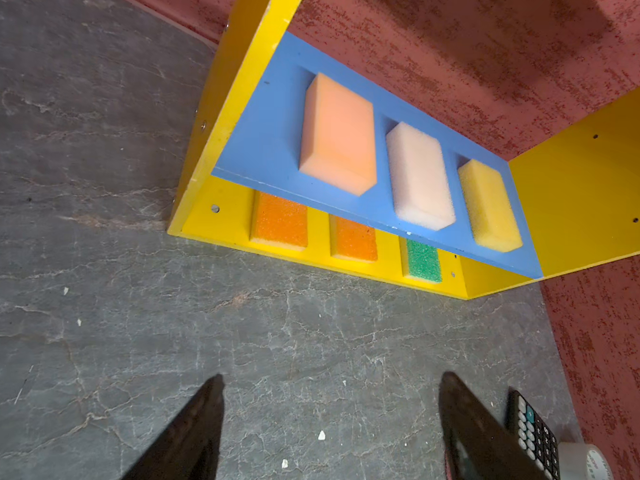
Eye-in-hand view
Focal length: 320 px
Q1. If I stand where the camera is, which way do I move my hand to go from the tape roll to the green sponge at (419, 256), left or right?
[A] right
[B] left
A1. B

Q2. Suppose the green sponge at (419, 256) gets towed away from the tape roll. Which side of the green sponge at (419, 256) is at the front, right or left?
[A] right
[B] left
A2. B

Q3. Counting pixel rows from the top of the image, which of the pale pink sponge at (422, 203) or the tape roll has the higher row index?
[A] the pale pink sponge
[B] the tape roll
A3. B

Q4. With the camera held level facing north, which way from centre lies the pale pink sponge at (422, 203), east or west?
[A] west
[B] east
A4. B

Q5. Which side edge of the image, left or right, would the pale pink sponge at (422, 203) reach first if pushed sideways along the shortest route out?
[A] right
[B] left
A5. A

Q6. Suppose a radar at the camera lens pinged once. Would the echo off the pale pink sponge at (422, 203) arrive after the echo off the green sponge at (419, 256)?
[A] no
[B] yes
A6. A

